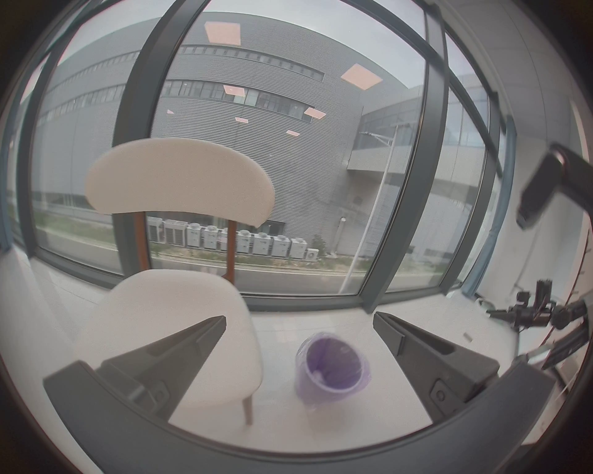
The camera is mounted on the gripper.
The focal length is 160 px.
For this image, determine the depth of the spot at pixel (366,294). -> ~106.8 cm.
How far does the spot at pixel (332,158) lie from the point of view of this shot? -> ~75.0 cm.
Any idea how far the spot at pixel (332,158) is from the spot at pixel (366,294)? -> ~93.4 cm.
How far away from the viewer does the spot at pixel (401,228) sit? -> ~88.4 cm.
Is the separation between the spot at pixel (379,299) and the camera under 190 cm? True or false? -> True.
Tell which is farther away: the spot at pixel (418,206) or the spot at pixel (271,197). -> The spot at pixel (418,206).
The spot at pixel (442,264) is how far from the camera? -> ~145.3 cm.
